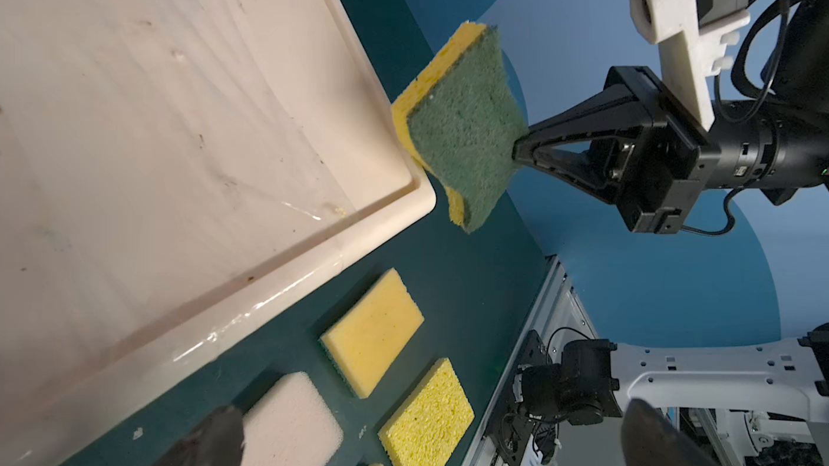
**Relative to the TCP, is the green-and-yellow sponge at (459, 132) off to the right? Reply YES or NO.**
YES.

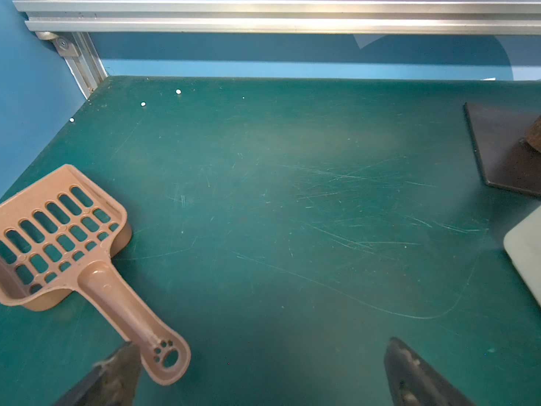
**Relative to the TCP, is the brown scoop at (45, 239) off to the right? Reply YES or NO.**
NO.

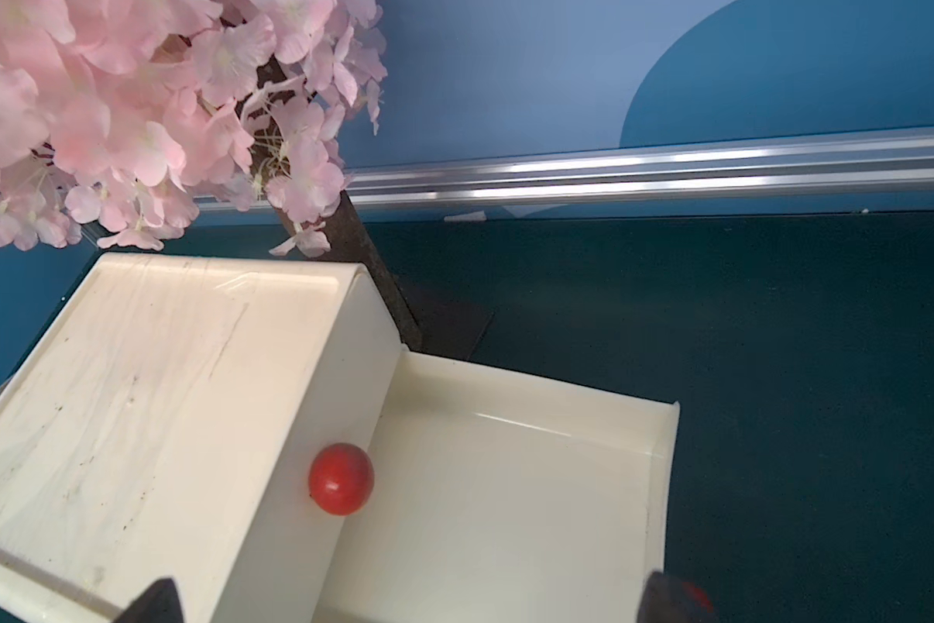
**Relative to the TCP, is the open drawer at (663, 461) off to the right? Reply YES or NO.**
YES.

